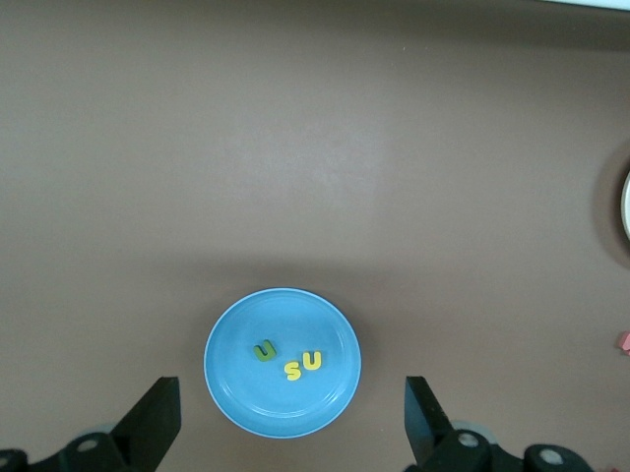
Input: Estimate the camera's range to the spot at pixel (x=250, y=384).
Output: 50.2 centimeters
Input: Estimate the camera's range to the spot at pixel (x=520, y=101).
Output: 48.6 centimeters
Input: Estimate the camera's range to the spot at pixel (x=258, y=416).
Output: 50.4 centimeters
Input: Estimate the camera's range to the spot at pixel (x=535, y=422).
Output: 52.9 centimeters
Input: Estimate the camera's range to the spot at pixel (x=405, y=294).
Output: 50.4 centimeters
Input: Estimate the camera's range to the spot at pixel (x=501, y=183).
Output: 49.5 centimeters
Input: Need depth of the spot at pixel (x=310, y=385) from the camera.
Output: 50.6 centimeters
